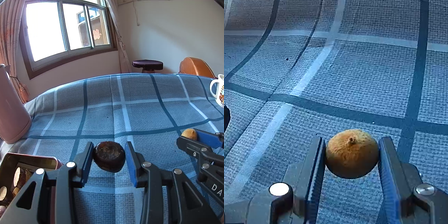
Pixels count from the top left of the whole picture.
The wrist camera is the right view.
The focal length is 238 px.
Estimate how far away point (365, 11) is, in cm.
27.8
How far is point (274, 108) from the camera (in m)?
0.203
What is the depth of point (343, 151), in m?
0.106
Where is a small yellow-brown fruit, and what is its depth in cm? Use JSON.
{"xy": [352, 152], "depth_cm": 10.5}
